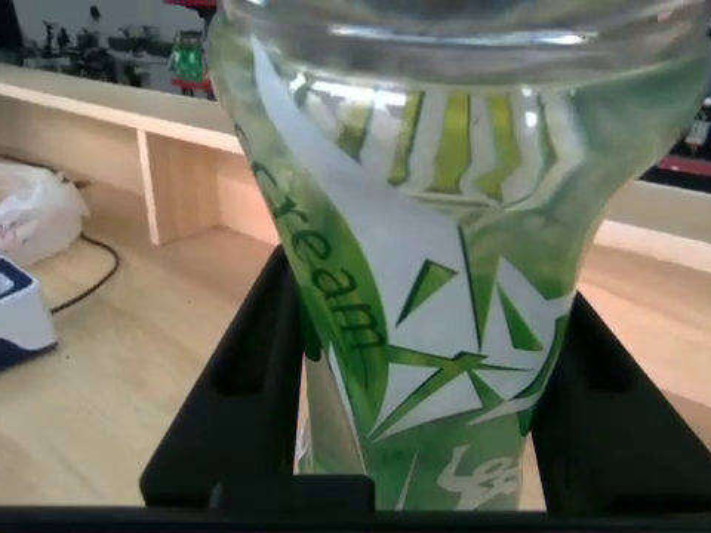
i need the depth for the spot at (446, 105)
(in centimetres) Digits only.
6.2
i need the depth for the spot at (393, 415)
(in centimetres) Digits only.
8.8
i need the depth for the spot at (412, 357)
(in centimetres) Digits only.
8.1
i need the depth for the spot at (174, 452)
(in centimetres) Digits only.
7.2
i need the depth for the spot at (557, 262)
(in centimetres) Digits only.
7.4
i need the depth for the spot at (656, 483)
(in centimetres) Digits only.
6.5
